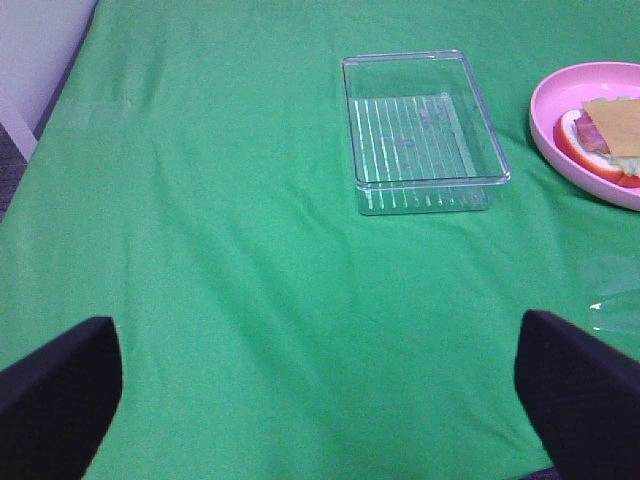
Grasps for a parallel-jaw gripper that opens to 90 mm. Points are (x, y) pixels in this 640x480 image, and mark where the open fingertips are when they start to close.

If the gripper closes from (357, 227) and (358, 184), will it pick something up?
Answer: No

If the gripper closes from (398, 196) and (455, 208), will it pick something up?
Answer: No

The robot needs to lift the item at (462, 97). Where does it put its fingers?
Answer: [[454, 131], [499, 132]]

